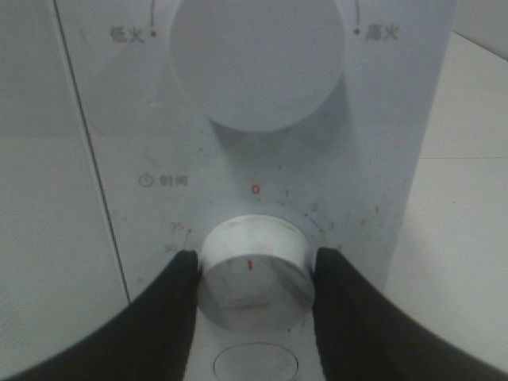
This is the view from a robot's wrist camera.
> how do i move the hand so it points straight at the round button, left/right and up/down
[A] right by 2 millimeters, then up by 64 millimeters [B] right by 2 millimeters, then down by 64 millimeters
B
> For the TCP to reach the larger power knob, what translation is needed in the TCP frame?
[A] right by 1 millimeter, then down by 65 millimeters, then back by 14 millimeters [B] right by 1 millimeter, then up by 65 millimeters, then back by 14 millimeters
B
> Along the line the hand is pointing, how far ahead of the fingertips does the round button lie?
28 millimeters.
